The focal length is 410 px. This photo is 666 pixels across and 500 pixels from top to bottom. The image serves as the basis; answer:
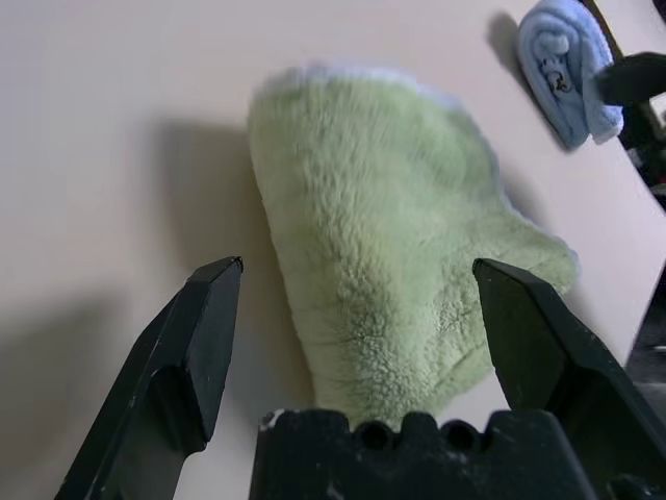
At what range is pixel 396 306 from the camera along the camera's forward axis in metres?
0.152

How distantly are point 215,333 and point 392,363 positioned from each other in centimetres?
7.5

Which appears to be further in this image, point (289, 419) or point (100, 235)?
point (100, 235)

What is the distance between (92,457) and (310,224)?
100 millimetres

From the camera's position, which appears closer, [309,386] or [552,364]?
[552,364]

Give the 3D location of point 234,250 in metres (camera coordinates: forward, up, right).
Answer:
(0.169, 0.001, -0.039)

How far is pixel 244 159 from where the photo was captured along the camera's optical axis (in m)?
0.188

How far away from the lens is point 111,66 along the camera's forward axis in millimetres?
168

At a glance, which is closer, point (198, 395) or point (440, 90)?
point (198, 395)

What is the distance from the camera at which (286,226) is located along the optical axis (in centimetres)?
15.3

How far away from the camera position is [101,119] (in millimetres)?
158

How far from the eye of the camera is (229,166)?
18.3 cm

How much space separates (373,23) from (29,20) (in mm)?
214

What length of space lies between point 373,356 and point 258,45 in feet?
0.570

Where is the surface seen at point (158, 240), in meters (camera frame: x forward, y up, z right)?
(0.154, 0.005, -0.064)

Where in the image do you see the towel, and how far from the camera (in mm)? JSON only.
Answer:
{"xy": [385, 261], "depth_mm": 152}

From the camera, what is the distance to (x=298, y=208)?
14.9 centimetres

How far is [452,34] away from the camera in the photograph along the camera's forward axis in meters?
0.365
